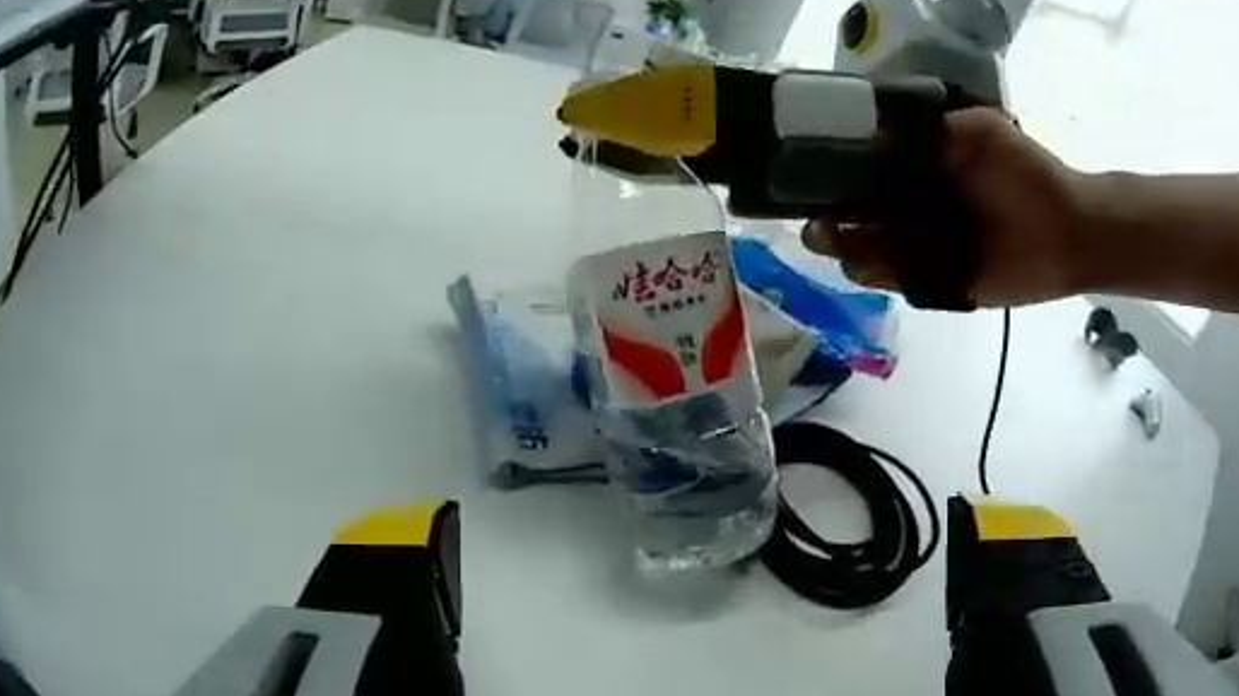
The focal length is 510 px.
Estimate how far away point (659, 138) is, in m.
0.155
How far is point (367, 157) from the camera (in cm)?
34.6
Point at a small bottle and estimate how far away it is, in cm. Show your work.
Location: (664, 340)
Opposite edges: (586, 369), (747, 334)
Span in the image = √((747 - 586)² + (369 - 334)²) = 165 px
Physical span ≈ 5.0 cm
Distance = focal length · physical span / span in the image = 510 · 5.0 / 165 = 15.5 cm
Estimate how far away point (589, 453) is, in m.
0.205
